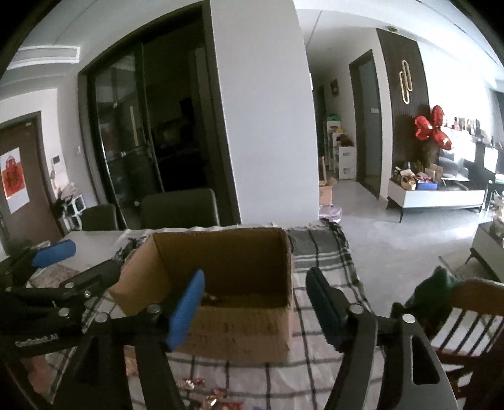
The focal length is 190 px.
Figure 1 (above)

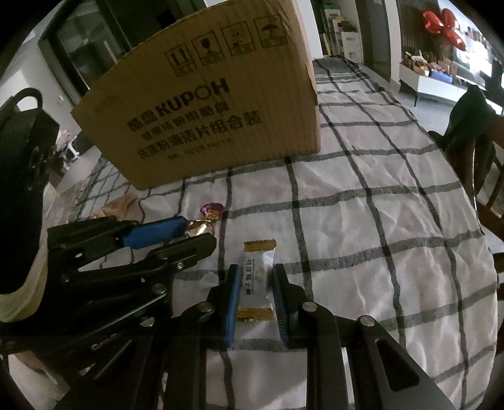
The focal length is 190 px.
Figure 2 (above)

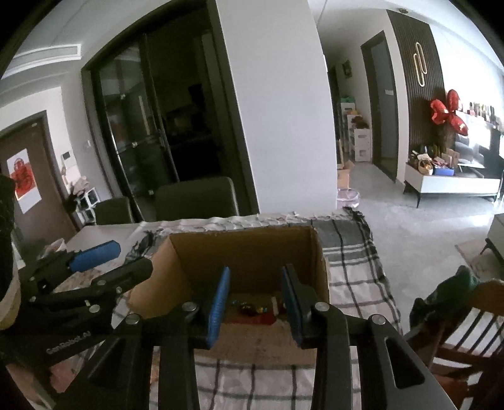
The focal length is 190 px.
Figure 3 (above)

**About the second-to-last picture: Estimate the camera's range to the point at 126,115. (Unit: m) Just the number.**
0.129

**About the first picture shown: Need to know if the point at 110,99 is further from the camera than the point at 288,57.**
yes

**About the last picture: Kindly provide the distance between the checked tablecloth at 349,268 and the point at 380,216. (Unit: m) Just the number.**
1.624

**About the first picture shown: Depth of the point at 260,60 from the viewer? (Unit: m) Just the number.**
0.957

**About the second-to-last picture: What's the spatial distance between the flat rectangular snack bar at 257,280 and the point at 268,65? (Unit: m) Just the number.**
0.141

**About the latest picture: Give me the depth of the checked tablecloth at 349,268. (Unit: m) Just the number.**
0.353

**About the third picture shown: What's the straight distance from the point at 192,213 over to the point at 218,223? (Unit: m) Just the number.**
0.158

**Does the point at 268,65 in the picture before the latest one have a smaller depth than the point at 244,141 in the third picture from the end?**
yes

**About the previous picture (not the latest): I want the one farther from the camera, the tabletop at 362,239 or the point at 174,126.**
point at 174,126

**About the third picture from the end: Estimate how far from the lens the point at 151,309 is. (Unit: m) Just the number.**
0.073

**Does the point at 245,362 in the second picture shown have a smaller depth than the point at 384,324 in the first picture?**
no

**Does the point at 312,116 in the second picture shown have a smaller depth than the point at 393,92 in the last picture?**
yes

